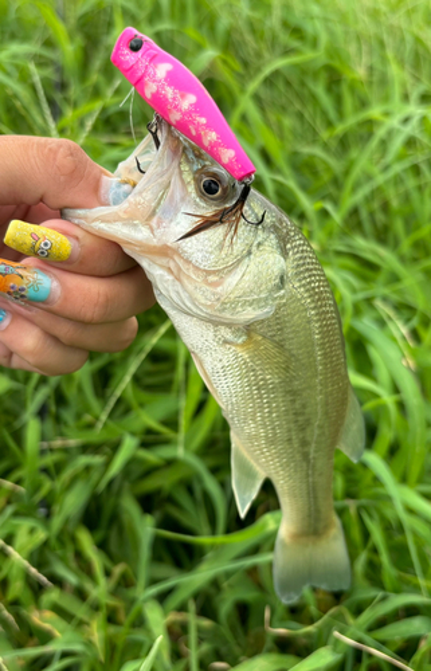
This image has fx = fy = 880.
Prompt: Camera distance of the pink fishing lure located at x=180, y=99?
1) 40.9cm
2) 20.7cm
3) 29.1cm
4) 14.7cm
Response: 3) 29.1cm

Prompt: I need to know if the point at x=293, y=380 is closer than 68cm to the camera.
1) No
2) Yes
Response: 2) Yes

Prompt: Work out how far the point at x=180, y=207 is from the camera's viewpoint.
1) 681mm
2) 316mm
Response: 2) 316mm

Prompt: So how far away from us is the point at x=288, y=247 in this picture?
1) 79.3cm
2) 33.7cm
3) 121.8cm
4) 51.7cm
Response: 2) 33.7cm

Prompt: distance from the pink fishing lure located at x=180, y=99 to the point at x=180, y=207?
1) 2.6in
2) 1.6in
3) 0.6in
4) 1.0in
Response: 2) 1.6in

